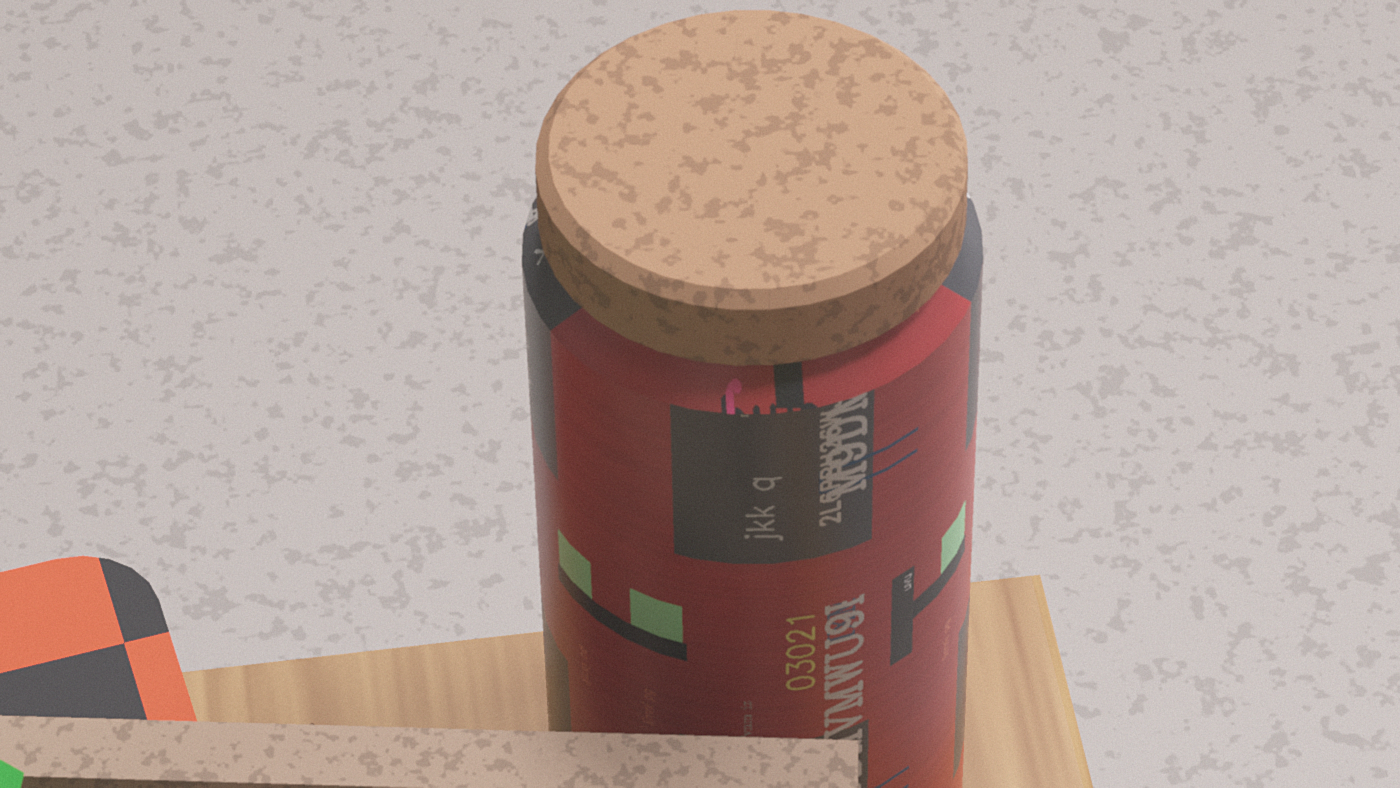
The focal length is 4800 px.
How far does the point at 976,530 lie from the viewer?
1822 millimetres

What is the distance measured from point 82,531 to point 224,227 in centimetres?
17.0

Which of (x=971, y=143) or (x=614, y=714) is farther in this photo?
(x=971, y=143)

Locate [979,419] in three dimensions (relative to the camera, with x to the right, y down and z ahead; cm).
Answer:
(10.8, 1.0, 186.2)

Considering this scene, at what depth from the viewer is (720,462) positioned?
675mm

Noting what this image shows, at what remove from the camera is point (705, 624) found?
70.1 centimetres

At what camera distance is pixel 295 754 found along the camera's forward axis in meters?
0.692

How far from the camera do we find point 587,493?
69.5 cm

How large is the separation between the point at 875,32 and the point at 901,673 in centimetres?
131.2

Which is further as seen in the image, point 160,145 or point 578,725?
point 160,145

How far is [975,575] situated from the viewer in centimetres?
180.7

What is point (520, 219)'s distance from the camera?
194.2 centimetres

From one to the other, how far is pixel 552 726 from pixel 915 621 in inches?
2.80

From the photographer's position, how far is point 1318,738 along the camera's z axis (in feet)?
5.740

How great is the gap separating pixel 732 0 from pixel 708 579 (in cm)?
135.2

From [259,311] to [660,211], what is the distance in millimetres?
1253

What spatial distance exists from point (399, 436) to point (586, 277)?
3.931ft

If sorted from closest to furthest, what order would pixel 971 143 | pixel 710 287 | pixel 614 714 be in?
pixel 710 287 < pixel 614 714 < pixel 971 143

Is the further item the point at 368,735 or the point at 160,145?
the point at 160,145

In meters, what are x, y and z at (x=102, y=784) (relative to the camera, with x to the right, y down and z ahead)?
(-0.086, 0.056, 0.690)

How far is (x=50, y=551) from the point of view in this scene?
182.2cm

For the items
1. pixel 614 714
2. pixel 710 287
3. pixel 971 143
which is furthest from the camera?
pixel 971 143

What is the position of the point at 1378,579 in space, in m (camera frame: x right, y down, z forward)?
(0.255, 0.070, 1.802)
